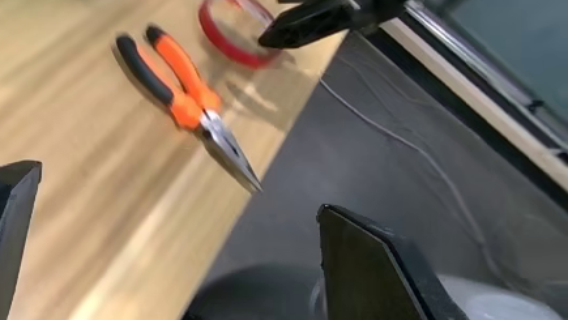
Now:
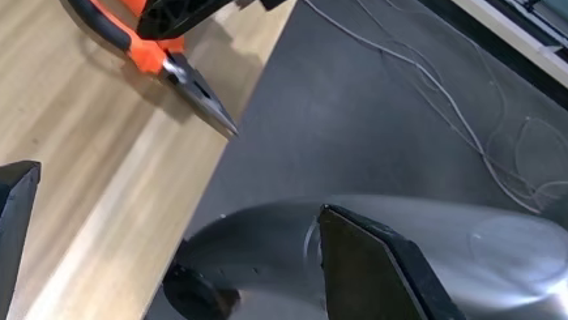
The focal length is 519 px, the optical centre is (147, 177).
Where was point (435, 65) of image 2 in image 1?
[440, 155]
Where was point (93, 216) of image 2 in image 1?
[129, 245]
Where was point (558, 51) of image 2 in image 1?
[559, 154]
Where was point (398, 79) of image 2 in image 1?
[404, 163]
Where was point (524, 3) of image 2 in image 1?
[527, 105]
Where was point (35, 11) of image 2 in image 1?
[93, 62]
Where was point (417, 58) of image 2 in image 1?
[423, 146]
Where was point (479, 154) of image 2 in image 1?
[479, 245]
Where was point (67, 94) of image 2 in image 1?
[114, 137]
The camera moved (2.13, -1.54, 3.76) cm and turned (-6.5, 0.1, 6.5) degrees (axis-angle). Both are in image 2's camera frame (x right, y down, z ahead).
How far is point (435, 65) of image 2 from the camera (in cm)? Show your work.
In image 1: (440, 155)
Lens distortion: small
Without the rotation = (440, 155) rotated by (6.5, -0.1, -6.5) degrees = (435, 62)
Shift in y = 62 - 65 = -3 px, too small to triangulate
Depth by eye ~ 159.3 cm
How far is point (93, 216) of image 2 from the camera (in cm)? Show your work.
In image 1: (129, 245)
Lens distortion: small
Without the rotation = (129, 245) rotated by (6.5, -0.1, -6.5) degrees = (133, 187)
Shift in x = 133 - 93 = 40 px
Pixels from centre = 133 - 147 = -14 px
Depth = (focal length * move right - pixels from centre * move ahead) / shift = (519 * 2.13 - (-14) * 3.76) / 40 = (1105.47 - (-52.64)) / 40 = 1158.11 / 40 = 29.0 cm
